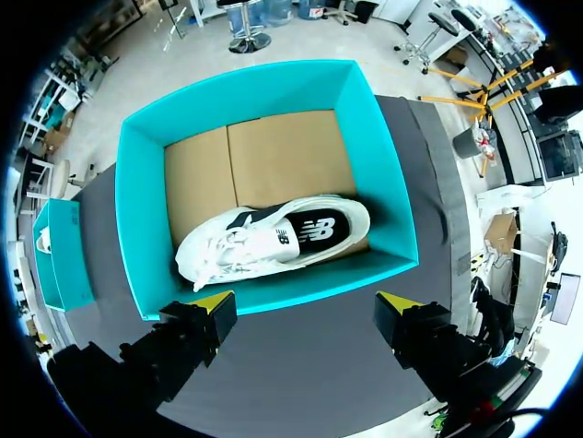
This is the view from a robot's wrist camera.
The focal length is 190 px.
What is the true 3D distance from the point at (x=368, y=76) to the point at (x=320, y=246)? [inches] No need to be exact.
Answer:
Around 64 inches
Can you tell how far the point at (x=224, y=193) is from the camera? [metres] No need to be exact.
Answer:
Around 0.32 metres
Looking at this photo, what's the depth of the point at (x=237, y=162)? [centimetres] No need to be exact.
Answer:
Around 33 centimetres
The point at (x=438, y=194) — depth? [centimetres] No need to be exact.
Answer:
Around 34 centimetres
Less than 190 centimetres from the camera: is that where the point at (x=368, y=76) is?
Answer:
Yes
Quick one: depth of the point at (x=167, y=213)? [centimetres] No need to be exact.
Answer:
Around 32 centimetres
